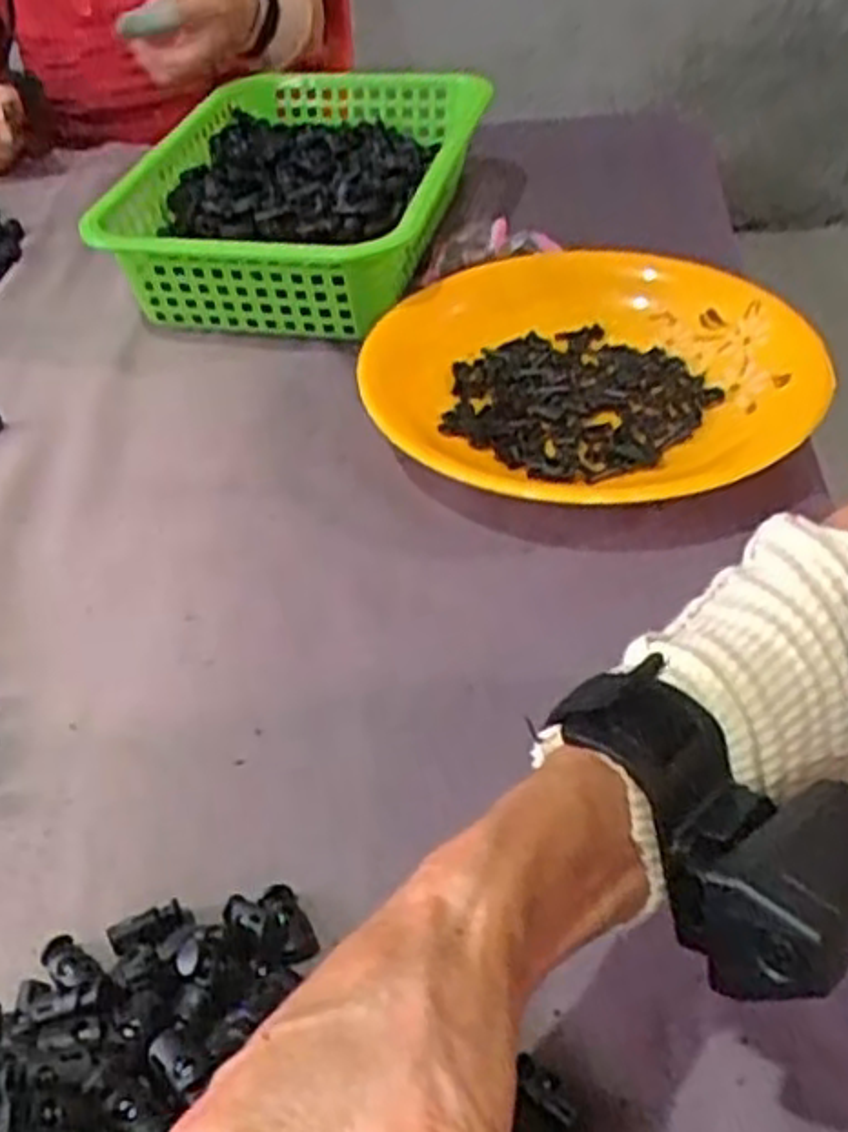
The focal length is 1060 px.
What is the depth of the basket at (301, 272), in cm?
76.1
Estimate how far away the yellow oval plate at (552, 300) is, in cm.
59.0
